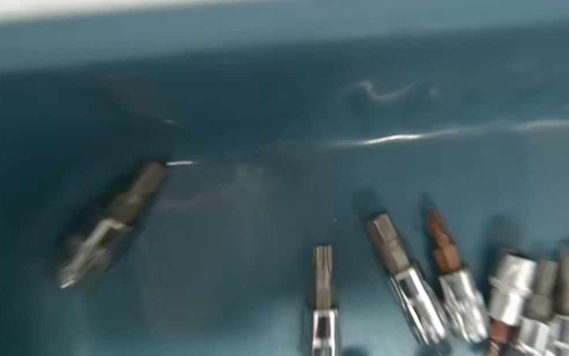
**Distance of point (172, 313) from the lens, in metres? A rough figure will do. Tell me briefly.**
Point (172, 313) has a depth from the camera of 0.11 m.

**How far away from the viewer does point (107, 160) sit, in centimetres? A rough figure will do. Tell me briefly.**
The distance between the lens and point (107, 160) is 10 cm.

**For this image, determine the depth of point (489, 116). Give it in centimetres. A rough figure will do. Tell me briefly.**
Point (489, 116) has a depth from the camera of 10 cm.

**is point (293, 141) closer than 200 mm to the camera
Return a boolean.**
true

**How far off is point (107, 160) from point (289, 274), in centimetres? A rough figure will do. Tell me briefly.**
The vector from point (289, 274) to point (107, 160) has a length of 6 cm.

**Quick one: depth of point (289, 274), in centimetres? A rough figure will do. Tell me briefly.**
From the lens, point (289, 274) is about 11 cm away.

